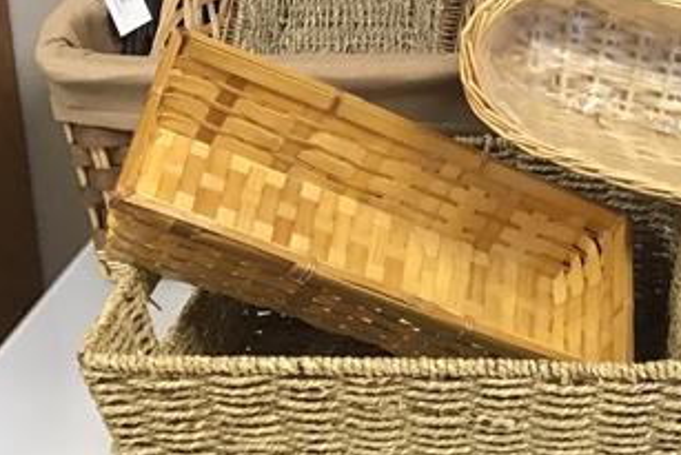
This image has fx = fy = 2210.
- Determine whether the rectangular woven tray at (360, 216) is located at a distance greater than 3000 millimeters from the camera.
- No
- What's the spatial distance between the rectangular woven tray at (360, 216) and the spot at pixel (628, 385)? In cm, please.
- 25.3 centimeters
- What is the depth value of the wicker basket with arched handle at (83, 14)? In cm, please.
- 162.9 centimeters
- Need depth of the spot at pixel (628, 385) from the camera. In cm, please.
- 130.5 centimeters
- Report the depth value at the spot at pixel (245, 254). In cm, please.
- 133.4 centimeters
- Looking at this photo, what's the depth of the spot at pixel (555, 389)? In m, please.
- 1.307 meters
